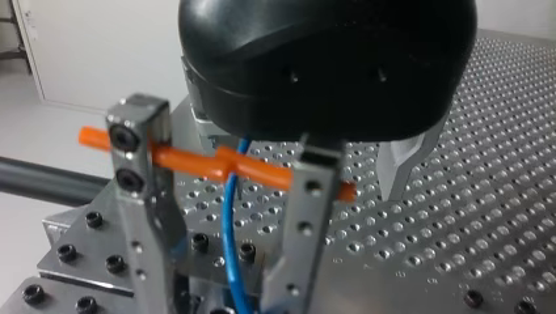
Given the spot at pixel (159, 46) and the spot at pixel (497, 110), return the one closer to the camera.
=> the spot at pixel (497, 110)
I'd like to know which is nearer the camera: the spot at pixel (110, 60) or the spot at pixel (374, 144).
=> the spot at pixel (374, 144)
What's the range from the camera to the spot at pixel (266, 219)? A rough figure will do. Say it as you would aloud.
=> one foot
